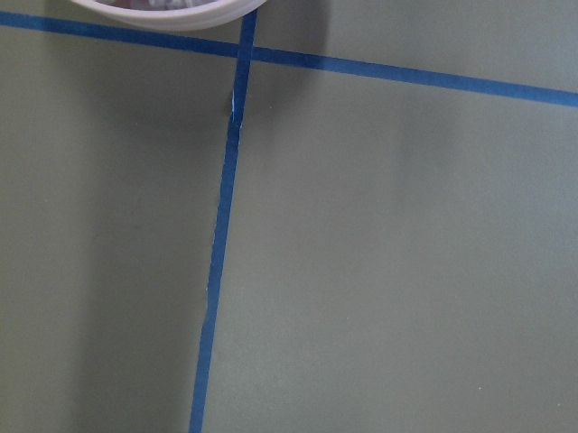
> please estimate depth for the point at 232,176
It's about 31.0 centimetres away.
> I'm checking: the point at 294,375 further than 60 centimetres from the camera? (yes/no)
no
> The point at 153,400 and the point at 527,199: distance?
The distance is about 32.4 centimetres.
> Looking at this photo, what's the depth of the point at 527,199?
It's 31.2 centimetres away.
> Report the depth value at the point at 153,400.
32.2 centimetres or so.
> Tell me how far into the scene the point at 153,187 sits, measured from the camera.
Close to 31.0 centimetres.
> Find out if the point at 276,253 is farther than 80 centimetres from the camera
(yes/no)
no
